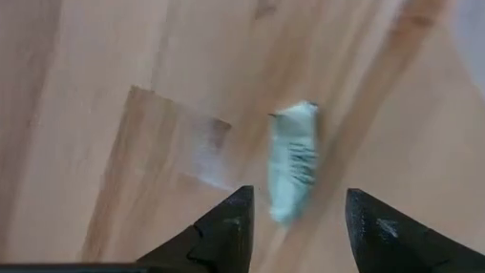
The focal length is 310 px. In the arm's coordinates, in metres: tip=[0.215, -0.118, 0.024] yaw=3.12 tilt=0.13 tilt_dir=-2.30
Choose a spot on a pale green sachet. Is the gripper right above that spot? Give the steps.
Pale green sachet: pixel (291, 163)
Going straight down, the gripper lands at: (293, 178)
Gap right in the picture ≈ -0.001 m
Gap up in the picture ≈ 0.007 m
Picture right, in the arm's axes = (cos(yaw), sin(yaw)) = (cos(3.12), sin(3.12)) = (-1.000, 0.022)
Picture up, in the arm's axes = (-sin(yaw), cos(yaw)) = (-0.022, -1.000)
Move = gap right · picture right + gap up · picture up = -0.001 · (-1.000, 0.022) + 0.007 · (-0.022, -1.000) = (0.001, -0.007) m
Target = tip + move = (0.215, -0.118) + (0.001, -0.007) = (0.216, -0.125) m
Length of the move = √(0.001² + (-0.007)²) = 0.007 m
Lined up (within 0.02 m)? 0.007 < 0.02, so yes
